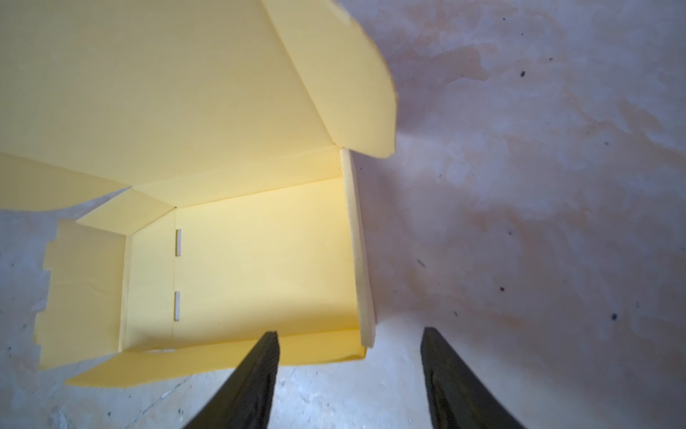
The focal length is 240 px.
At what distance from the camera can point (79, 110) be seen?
0.09 metres

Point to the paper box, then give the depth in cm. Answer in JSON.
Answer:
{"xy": [241, 260], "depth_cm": 17.9}

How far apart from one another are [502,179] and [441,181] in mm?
39

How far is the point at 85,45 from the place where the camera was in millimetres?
67

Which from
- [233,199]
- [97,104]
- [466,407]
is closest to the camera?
[466,407]

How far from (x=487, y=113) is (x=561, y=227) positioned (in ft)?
0.27

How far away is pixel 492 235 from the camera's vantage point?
0.15 metres

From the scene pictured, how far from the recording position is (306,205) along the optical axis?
7.04 inches

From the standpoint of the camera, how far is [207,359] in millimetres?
149

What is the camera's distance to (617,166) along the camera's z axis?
15.0 cm

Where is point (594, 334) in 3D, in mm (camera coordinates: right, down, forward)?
(140, 67, 136)

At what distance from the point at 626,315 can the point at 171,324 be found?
293 millimetres

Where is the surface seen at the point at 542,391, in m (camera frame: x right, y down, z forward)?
(0.109, 0.096, 0.135)

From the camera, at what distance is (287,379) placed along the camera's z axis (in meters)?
0.16

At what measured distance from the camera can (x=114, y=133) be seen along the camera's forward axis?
0.11 m

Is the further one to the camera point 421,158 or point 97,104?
point 421,158

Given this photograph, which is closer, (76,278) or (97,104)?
(97,104)

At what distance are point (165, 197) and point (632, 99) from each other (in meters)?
0.33
